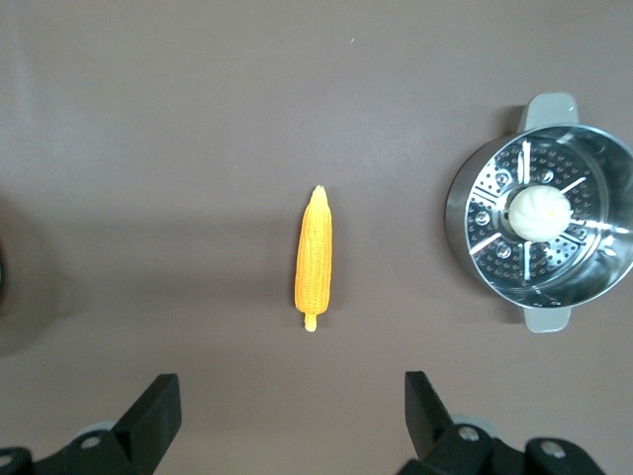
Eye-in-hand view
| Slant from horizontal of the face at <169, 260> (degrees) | 0 |
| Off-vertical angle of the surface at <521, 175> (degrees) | 88 |
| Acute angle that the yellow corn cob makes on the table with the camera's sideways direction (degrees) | 89 |
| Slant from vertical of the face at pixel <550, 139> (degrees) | 15 |
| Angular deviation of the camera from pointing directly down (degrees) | 9 |
